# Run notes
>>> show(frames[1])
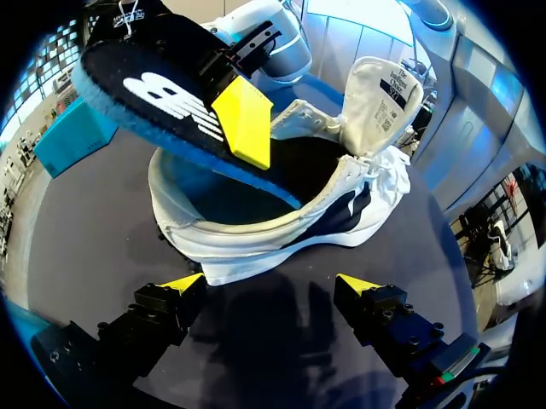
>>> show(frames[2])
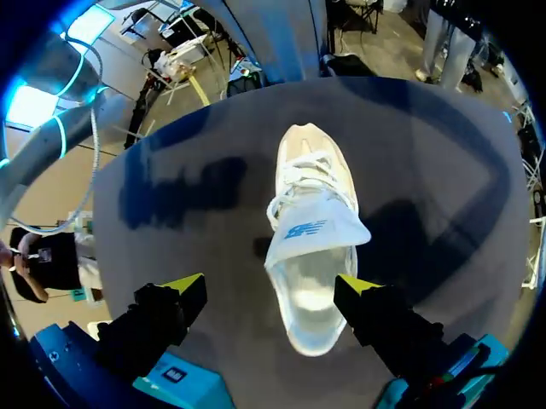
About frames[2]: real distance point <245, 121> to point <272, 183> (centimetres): 13.2
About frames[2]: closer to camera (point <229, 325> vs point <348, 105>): point <348, 105>
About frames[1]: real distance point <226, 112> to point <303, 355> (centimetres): 19.4
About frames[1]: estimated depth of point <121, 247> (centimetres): 16.5
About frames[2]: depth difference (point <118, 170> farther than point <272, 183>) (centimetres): 14.8
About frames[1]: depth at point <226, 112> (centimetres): 6.6
